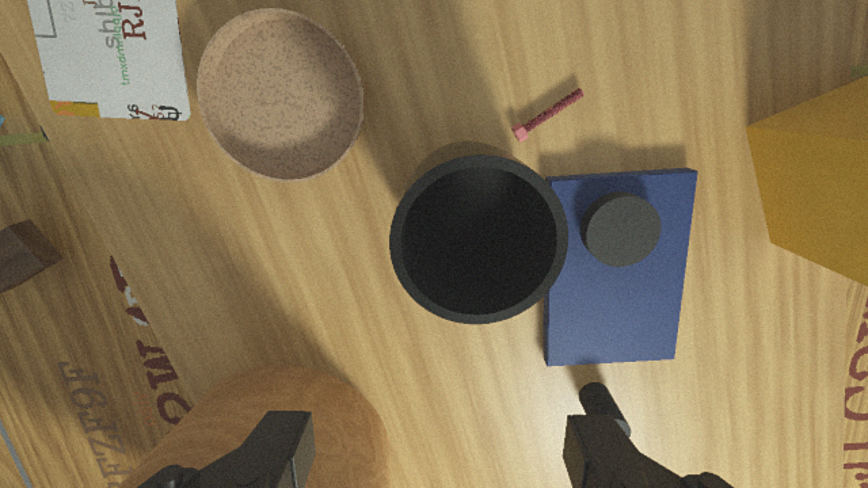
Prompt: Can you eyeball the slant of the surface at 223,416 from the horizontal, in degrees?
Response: 85

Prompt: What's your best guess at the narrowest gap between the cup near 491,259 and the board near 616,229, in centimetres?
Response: 0.8

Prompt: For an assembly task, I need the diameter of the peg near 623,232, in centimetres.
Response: 2.9

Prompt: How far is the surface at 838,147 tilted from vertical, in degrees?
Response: 0

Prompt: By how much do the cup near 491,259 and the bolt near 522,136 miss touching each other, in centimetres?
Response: 0.7

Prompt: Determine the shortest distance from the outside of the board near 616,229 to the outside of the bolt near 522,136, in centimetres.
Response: 1.8

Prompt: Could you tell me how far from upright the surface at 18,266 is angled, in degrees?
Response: 90

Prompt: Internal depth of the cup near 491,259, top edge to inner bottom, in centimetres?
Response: 5.5

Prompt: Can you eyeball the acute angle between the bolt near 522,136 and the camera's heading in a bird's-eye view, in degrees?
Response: 56

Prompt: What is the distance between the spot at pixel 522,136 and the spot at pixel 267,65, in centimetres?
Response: 10.1

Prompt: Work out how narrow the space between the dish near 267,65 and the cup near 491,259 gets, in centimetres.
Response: 2.5

